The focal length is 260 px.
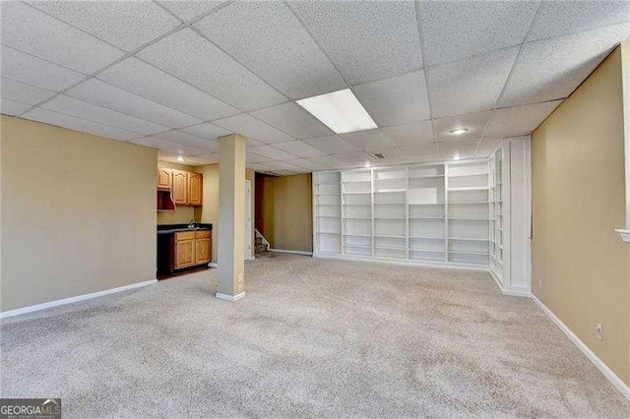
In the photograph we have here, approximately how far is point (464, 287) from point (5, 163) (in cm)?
672

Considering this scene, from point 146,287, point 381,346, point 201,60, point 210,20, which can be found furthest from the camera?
point 146,287

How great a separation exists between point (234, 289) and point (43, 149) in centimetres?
319

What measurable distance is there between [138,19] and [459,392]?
3.25 metres

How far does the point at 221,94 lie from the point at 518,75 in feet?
8.89

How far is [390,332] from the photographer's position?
2.78 meters

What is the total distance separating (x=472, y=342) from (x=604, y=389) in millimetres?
867

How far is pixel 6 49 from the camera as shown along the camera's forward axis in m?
1.89

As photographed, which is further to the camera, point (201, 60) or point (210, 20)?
point (201, 60)

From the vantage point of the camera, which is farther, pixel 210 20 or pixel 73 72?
pixel 73 72

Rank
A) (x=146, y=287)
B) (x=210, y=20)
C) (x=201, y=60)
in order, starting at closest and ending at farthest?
(x=210, y=20), (x=201, y=60), (x=146, y=287)

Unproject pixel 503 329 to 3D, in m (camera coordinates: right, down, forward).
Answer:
(2.05, 1.30, 2.85)

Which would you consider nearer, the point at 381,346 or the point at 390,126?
the point at 381,346

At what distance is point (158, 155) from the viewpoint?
5.34 meters

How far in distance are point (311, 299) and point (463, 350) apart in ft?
6.66

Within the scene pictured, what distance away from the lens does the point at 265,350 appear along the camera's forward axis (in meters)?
2.42

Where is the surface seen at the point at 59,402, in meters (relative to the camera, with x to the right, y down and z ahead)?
(-1.71, 1.29, 1.75)

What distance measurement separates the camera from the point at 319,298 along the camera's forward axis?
12.8 feet

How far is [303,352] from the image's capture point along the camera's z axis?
7.84 ft

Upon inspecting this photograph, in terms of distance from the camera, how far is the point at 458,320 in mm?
3100

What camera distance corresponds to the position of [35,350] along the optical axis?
7.95 feet

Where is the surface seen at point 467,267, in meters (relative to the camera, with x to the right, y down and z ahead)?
(3.34, 1.26, 5.75)

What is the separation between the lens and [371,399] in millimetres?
1776
